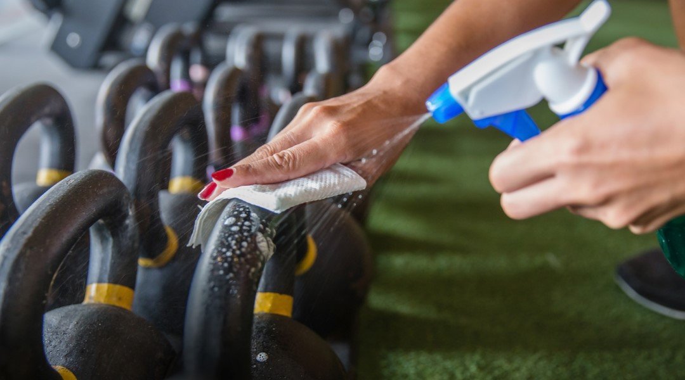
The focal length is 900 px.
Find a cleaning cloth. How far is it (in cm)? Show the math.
Location: (280, 196)
Endpoints: (195, 219), (358, 174)
Size in the image = √((358 - 195)² + (219 - 174)²) = 169 px
True size ≈ 12.4 cm
Depth = focal length · true size / size in the image = 900 · 12.4 / 169 = 66.0 cm
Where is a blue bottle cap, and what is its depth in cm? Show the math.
Location: (443, 104)
Endpoints: (436, 89), (450, 119)
Size in the image = √((450 - 436)² + (119 - 89)²) = 33 px
True size ≈ 2.3 cm
Depth = focal length · true size / size in the image = 900 · 2.3 / 33 = 62.7 cm
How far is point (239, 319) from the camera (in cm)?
59.0
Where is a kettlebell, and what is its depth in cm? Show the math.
Location: (164, 205)
Endpoints: (169, 90), (172, 344)
Size in the image = √((172 - 169)² + (344 - 90)²) = 254 px
True size ≈ 21.3 cm
Depth = focal length · true size / size in the image = 900 · 21.3 / 254 = 75.5 cm
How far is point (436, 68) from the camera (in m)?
0.84
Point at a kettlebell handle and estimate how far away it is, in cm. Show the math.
Location: (150, 157)
Endpoints: (142, 256), (176, 93)
Size in the image = √((176 - 142)² + (256 - 93)²) = 167 px
True size ≈ 14.3 cm
Depth = focal length · true size / size in the image = 900 · 14.3 / 167 = 77.1 cm
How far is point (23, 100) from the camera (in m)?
0.76
